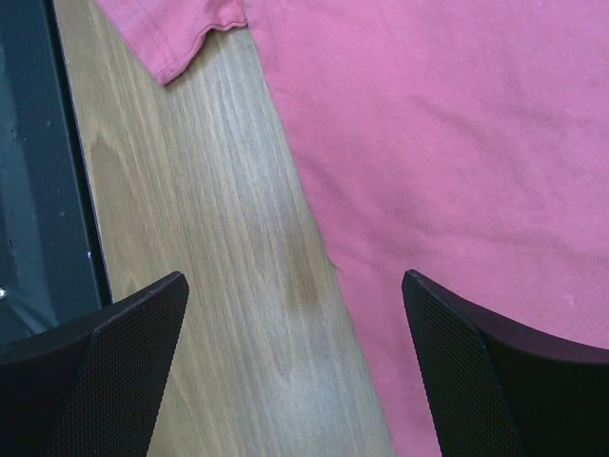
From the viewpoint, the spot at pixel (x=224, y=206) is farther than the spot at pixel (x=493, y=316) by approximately 15.0 cm.
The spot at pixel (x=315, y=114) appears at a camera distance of 23.4 cm.
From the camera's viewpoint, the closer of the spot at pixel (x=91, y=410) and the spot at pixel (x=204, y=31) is the spot at pixel (x=91, y=410).
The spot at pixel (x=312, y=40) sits 23.5 cm from the camera.
